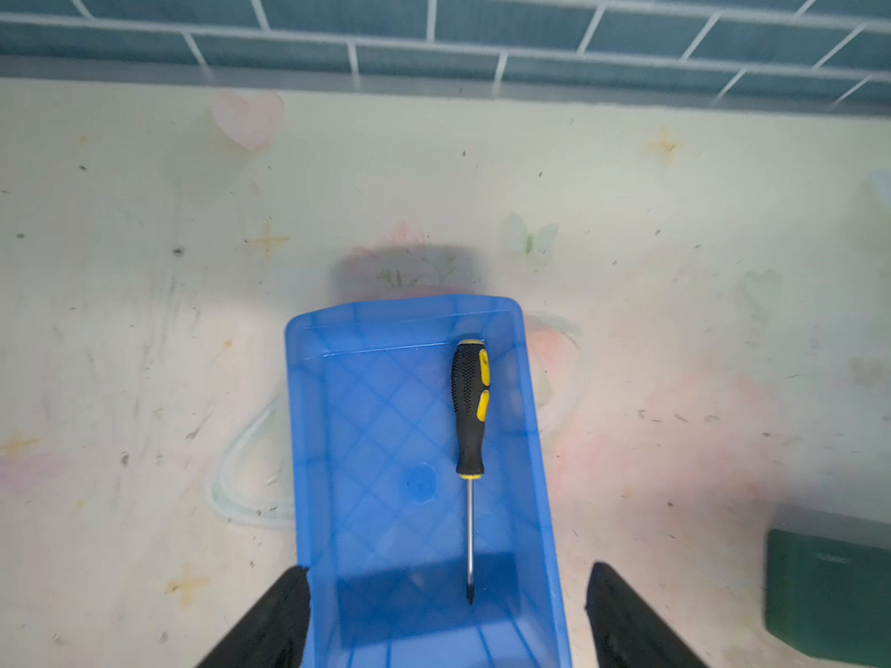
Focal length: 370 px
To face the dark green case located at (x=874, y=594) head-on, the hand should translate 11 inches right and 6 inches down.
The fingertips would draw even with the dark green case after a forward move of 3 inches.
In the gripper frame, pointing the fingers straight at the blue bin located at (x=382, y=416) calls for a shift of 2 inches left and 3 inches down.
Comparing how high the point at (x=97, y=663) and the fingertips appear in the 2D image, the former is lower.
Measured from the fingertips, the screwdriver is 6 inches away.
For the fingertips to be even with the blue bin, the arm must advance 6 inches.
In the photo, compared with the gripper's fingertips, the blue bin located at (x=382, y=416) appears higher.
